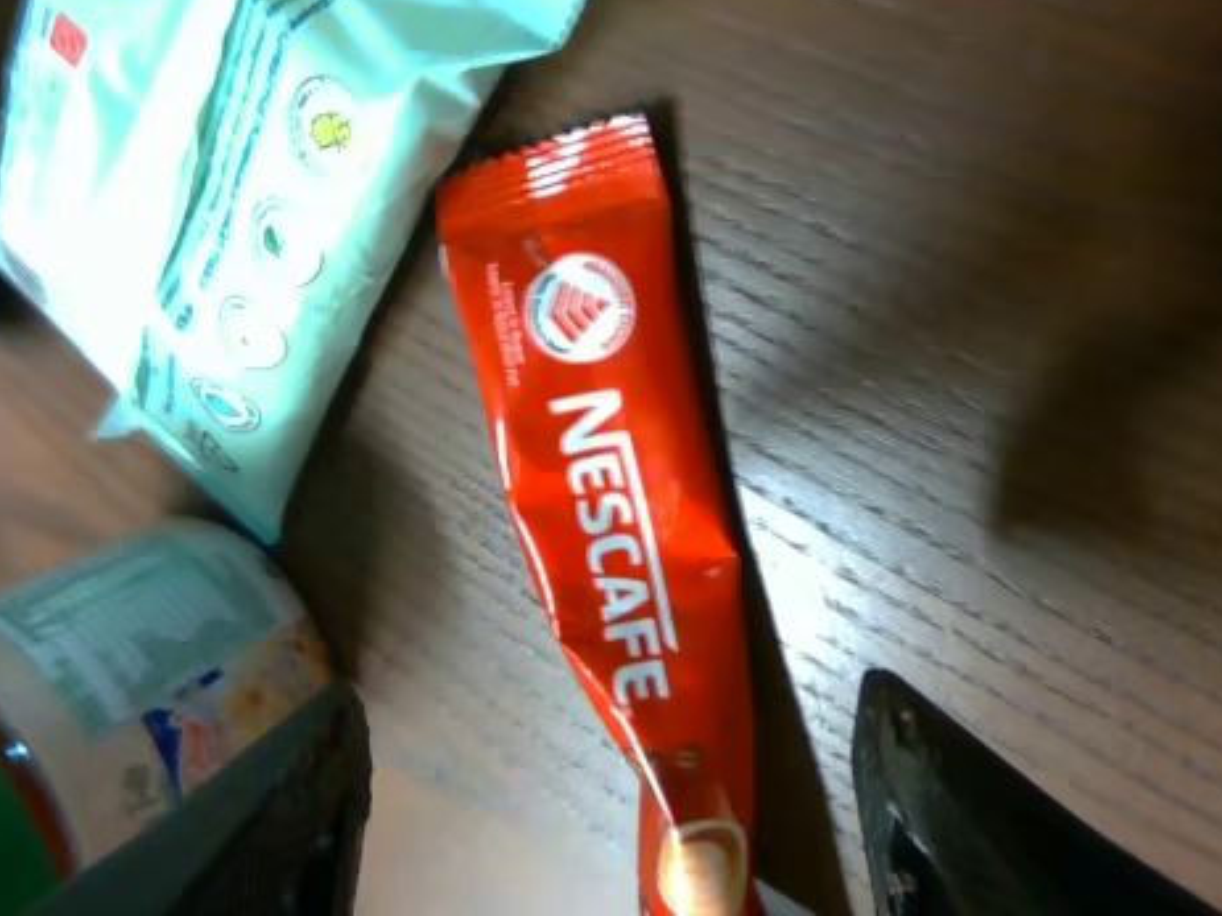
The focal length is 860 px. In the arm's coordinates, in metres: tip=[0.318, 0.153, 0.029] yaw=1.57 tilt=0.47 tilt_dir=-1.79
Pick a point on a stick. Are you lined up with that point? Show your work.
Stick: at (605, 518)
Where the gripper would land: (692, 623)
Gap right in the image ~ -0.012 m
Gap up in the image ~ 0.014 m
Image right, in the arm's axes = (cos(yaw), sin(yaw)) = (cos(1.57), sin(1.57)) = (0.001, 1.000)
Image up, in the arm's axes = (-sin(yaw), cos(yaw)) = (-1.000, 0.001)
Move = gap right * image right + gap up * image up = -0.012 * (0.001, 1.000) + 0.014 * (-1.000, 0.001) = (-0.014, -0.012) m
Target = tip + move = (0.318, 0.153) + (-0.014, -0.012) = (0.304, 0.141) m
Length of the move = sqrt((-0.014)**2 + (-0.012)**2) = 0.018 m
Lined up (within 0.02 m)? 0.018 < 0.02, so yes
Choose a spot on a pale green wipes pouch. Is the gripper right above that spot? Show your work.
Pale green wipes pouch: at (262, 204)
Where the gripper would land: (692, 623)
Gap right in the image ~ -0.056 m
Gap up in the image ~ 0.056 m
Image right, in the arm's axes = (cos(yaw), sin(yaw)) = (cos(1.57), sin(1.57)) = (0.001, 1.000)
Image up, in the arm's axes = (-sin(yaw), cos(yaw)) = (-1.000, 0.001)
Move = gap right * image right + gap up * image up = -0.056 * (0.001, 1.000) + 0.056 * (-1.000, 0.001) = (-0.056, -0.056) m
Target = tip + move = (0.318, 0.153) + (-0.056, -0.056) = (0.262, 0.097) m
Length of the move = sqrt((-0.056)**2 + (-0.056)**2) = 0.079 m
Lined up (within 0.02 m)? 0.079 >= 0.02, so no
